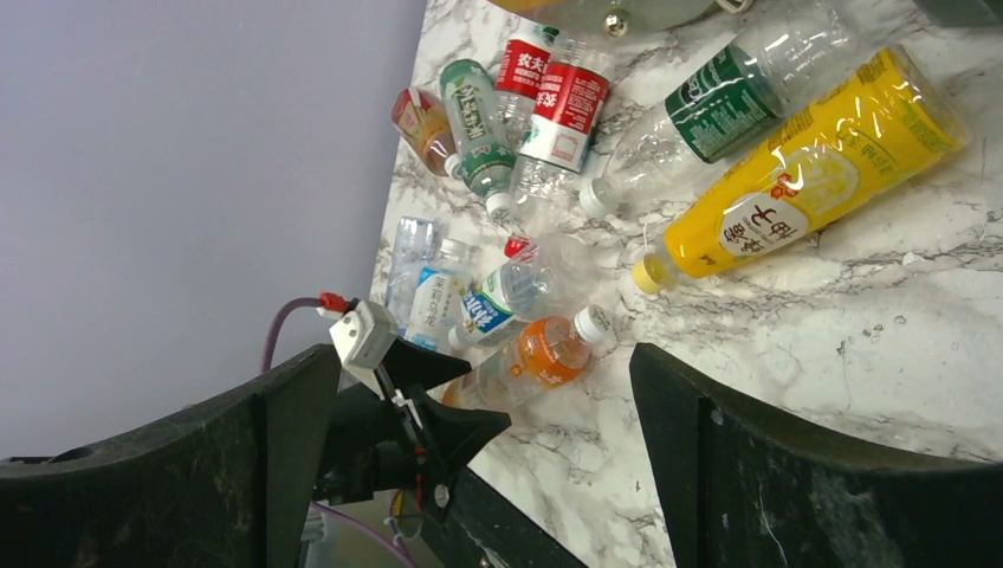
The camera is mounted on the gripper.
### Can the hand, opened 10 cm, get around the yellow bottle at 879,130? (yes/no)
yes

